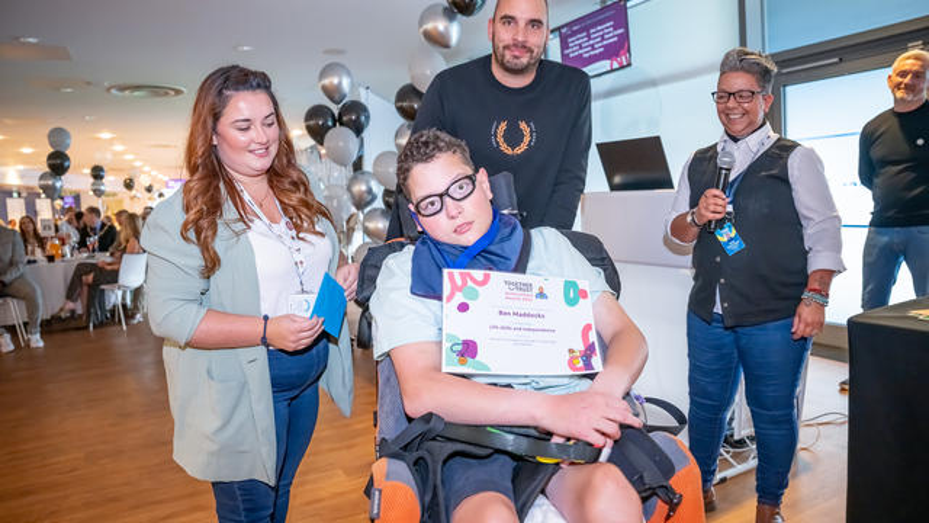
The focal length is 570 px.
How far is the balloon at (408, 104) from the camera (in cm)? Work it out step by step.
Endpoints: (413, 85), (401, 116)
Actual size ~ 29.2 cm
Apparent size = sqrt((413 - 401)**2 + (116 - 85)**2) = 33 px
Distance = focal length * actual size / apparent size = 570 * 29.2 / 33 = 504.4 cm
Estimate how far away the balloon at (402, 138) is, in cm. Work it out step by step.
Endpoints: (409, 122), (396, 150)
Actual size ~ 27.2 cm
Apparent size = sqrt((409 - 396)**2 + (150 - 122)**2) = 31 px
Distance = focal length * actual size / apparent size = 570 * 27.2 / 31 = 500.1 cm
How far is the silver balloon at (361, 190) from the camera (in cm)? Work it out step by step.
Endpoints: (361, 170), (361, 210)
Actual size ~ 37.3 cm
Apparent size = 210 - 170 = 40 px
Distance = focal length * actual size / apparent size = 570 * 37.3 / 40 = 531.5 cm
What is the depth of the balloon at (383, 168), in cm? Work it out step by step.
Endpoints: (388, 150), (386, 189)
Actual size ~ 33.1 cm
Apparent size = sqrt((388 - 386)**2 + (189 - 150)**2) = 39 px
Distance = focal length * actual size / apparent size = 570 * 33.1 / 39 = 483.8 cm
